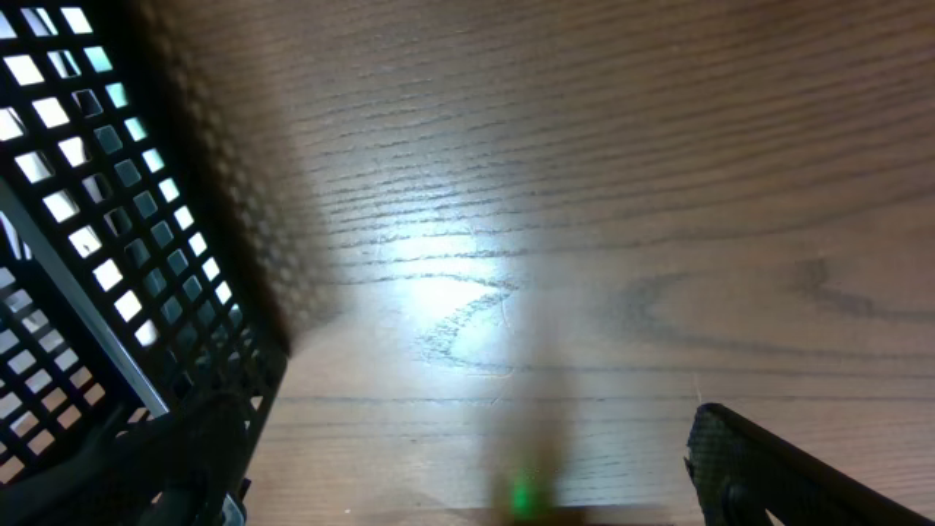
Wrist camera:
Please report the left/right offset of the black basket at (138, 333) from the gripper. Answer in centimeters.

left: 11.0 centimeters

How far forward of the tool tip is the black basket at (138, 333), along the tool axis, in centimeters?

6.1 centimeters

